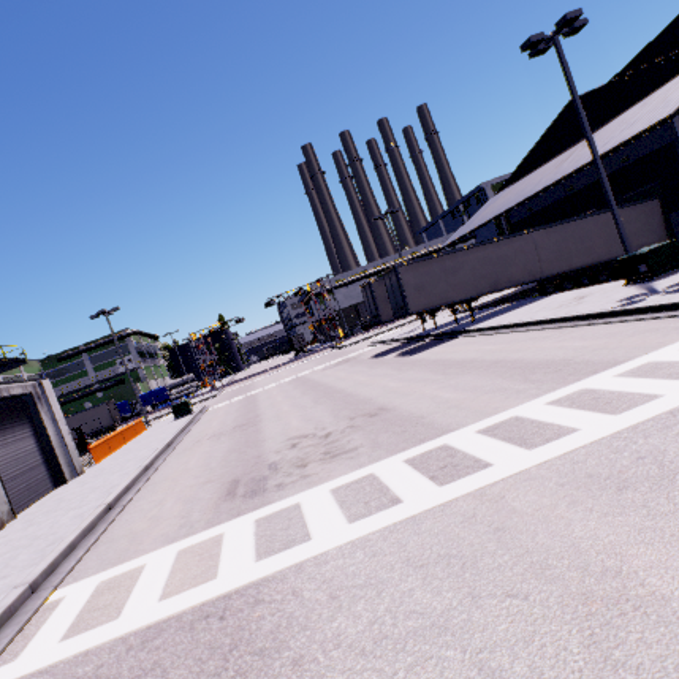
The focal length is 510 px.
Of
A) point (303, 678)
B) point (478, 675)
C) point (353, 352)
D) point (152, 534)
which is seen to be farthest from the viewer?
point (353, 352)

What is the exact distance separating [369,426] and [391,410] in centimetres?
120

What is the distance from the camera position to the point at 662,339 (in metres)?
11.3

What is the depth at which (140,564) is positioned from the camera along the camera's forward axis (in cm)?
828

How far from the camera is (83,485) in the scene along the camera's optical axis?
62.4 feet

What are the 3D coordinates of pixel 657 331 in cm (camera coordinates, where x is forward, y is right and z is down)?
(1214, 710, -12)

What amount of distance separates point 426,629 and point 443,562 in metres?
1.03

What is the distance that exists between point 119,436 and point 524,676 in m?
31.6

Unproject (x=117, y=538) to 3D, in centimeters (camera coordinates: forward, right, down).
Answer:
(1038, -482, 434)

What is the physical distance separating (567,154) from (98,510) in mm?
32420

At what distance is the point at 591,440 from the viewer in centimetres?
712

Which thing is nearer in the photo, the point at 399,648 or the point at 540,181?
the point at 399,648

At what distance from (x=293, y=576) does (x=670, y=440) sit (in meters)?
4.77

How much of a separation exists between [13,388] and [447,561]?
68.2 feet

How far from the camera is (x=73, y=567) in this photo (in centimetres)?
933

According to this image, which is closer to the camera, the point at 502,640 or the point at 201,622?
the point at 502,640

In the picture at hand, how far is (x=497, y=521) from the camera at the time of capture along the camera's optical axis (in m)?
5.71

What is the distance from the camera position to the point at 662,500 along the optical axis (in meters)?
5.07

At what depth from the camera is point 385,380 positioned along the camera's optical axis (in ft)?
65.2

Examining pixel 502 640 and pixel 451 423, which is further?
pixel 451 423

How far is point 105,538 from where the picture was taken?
10.7 meters

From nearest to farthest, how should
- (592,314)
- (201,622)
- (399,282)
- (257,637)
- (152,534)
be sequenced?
(257,637) → (201,622) → (152,534) → (592,314) → (399,282)

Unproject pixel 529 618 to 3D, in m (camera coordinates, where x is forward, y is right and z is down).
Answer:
(4.00, 1.46, 2.19)
